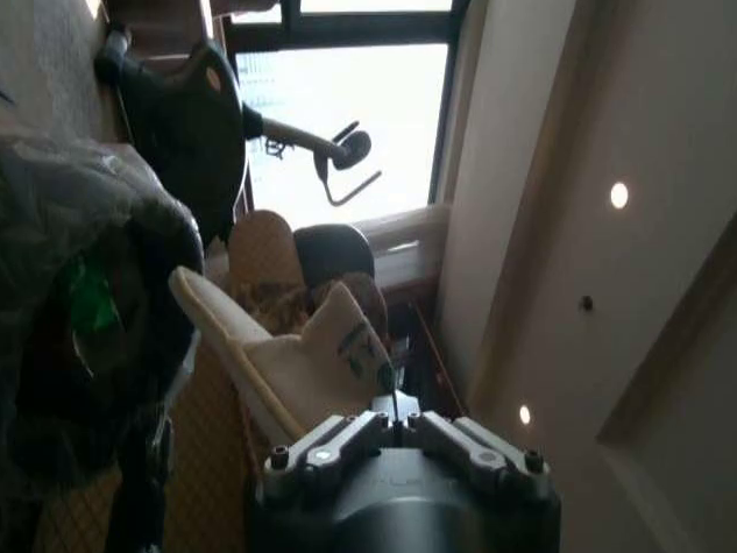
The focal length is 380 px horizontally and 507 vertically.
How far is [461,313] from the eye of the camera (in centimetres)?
354.3

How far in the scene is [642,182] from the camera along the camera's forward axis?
1.957 meters

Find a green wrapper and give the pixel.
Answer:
[93,295]

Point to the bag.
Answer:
[311, 359]

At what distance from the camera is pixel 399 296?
3.911m

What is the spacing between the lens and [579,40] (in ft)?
6.845

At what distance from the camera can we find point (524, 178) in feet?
8.215

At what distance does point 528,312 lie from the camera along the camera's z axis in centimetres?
295.0

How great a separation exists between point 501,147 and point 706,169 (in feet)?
4.038

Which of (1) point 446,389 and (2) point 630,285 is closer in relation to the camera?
(2) point 630,285

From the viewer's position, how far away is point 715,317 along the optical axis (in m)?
1.799

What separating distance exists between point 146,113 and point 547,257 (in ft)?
8.335

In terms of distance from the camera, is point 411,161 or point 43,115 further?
point 411,161

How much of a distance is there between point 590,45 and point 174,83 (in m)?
2.224

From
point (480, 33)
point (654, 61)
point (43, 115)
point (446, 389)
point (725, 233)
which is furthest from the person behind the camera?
point (446, 389)

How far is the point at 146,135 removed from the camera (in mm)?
1792

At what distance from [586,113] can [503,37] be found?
702 millimetres

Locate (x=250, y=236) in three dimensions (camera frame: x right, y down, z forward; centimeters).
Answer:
(-36.4, -9.2, 116.2)

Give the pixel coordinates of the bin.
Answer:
(78, 347)

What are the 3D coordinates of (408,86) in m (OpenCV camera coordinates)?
(0.336, -1.222, 3.218)
